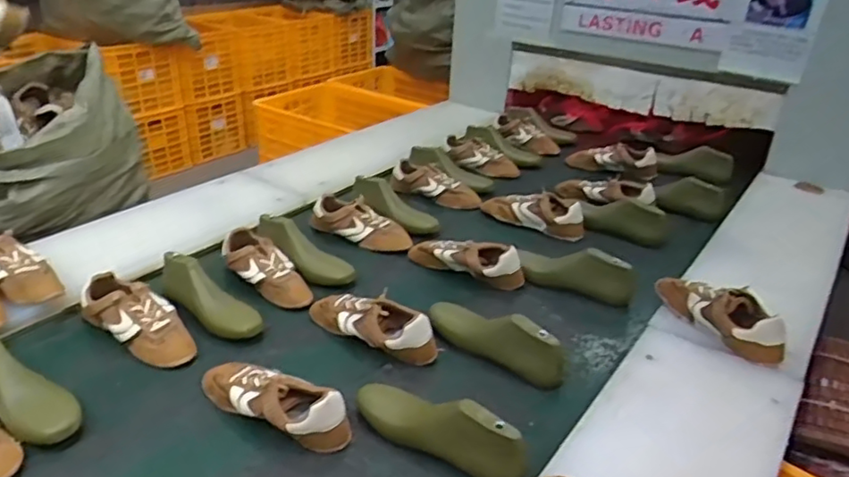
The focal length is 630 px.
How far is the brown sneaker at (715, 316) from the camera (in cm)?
108.8
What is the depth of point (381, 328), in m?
1.052
